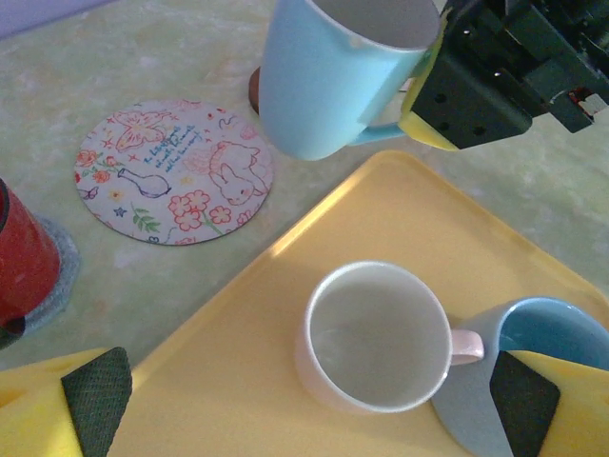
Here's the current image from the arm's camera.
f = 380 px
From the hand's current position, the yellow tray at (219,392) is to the left.
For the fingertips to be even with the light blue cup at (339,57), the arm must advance 11 cm.
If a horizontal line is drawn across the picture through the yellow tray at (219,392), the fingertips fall above it.
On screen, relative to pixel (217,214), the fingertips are lower.
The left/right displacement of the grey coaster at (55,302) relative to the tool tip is 19 cm left.
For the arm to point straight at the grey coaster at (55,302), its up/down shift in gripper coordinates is 11 cm down.
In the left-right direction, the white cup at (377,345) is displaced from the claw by 5 cm right.
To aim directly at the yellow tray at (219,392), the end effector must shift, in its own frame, down.
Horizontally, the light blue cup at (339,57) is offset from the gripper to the right.
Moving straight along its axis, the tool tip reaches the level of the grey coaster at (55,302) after 14 cm.
